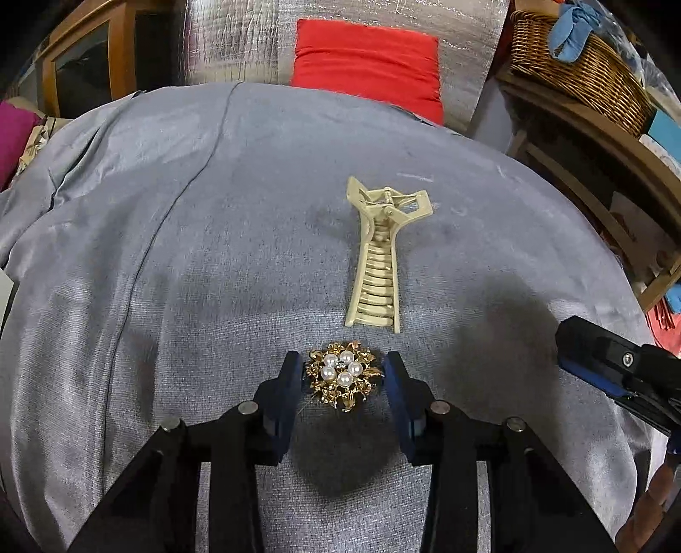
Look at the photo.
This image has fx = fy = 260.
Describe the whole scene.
A black gripper reaches over a grey fabric surface, with a gold ornament set with white pearl-like beads between its fingertips and a cream claw-style hair clip lying just beyond it. Another black gripper-like device with a blue edge comes in from the right, where part of a hand is also visible. In the background are a red cushion, a shiny silvery sheet, wooden furniture and a wicker basket with a blue cloth on it.
what is distance of the gold pearl brooch located at (341, 379) to the camera
4.6 inches
Distance from camera to pixel (254, 329) minus distance to pixel (307, 409): what is it?
0.9 inches
How far does the cream hair clip located at (378, 264) lie from the point of view of this shot?
6.1 inches
Nearer to camera: the grey cloth located at (170, 255), or pixel (236, 171)?
the grey cloth located at (170, 255)
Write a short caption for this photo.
Gripper holding a pearl-and-gold ornament near a hair clip
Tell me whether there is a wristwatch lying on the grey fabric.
No
